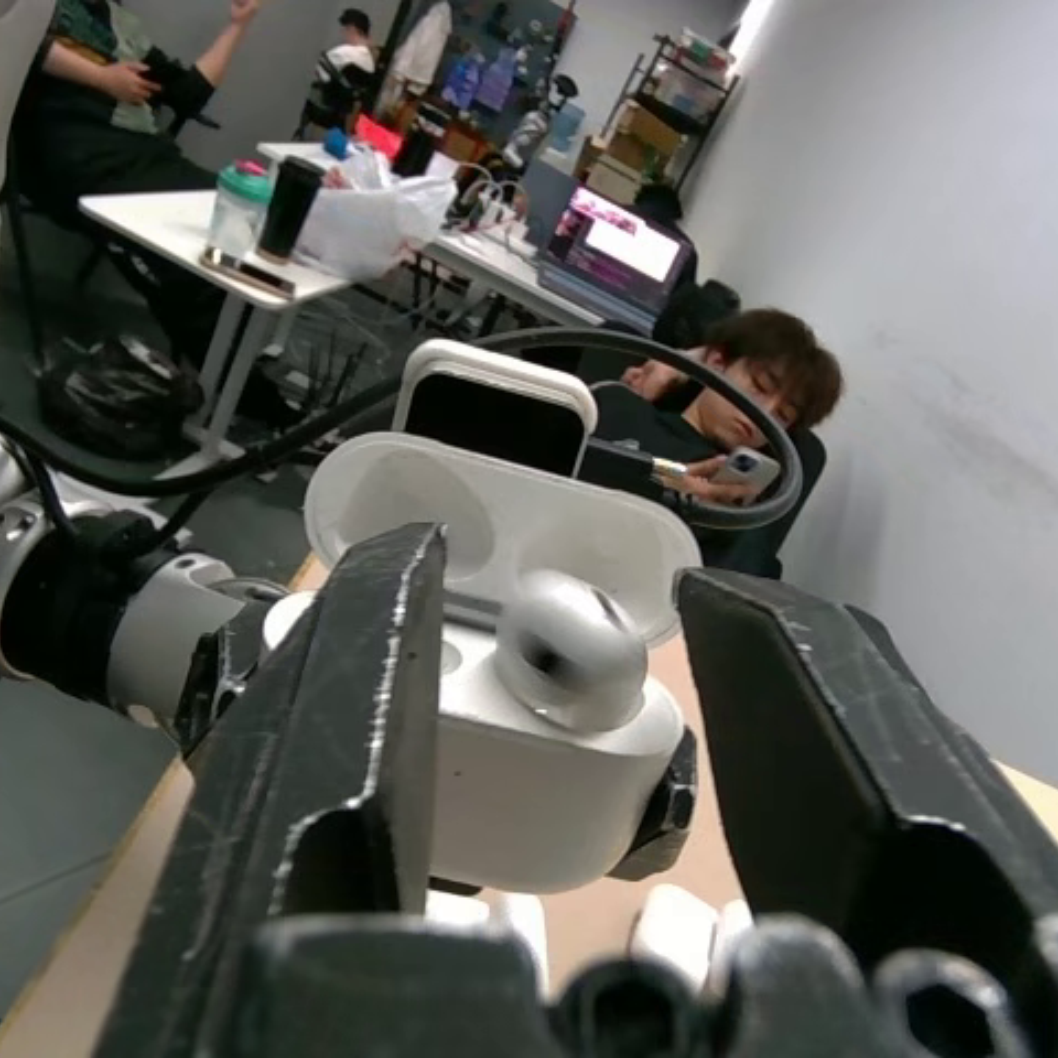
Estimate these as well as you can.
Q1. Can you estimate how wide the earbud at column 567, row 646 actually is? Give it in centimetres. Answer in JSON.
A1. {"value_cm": 2.8}

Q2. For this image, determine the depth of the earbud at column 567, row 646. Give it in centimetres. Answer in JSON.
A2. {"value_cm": 13.0}

